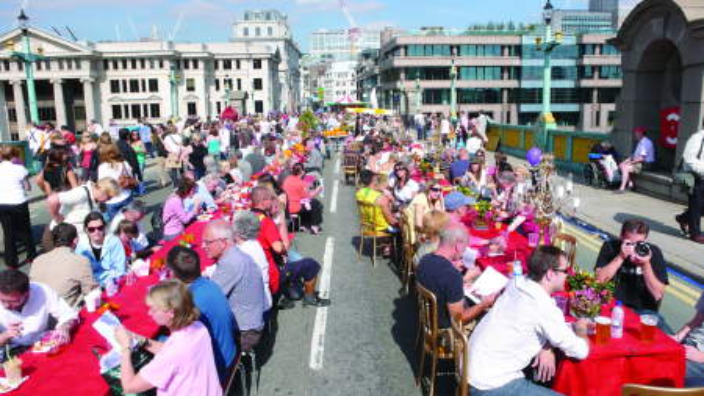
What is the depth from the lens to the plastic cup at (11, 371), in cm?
374.4
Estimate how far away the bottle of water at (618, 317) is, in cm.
426.2
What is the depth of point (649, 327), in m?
4.242
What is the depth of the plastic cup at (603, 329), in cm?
419.1
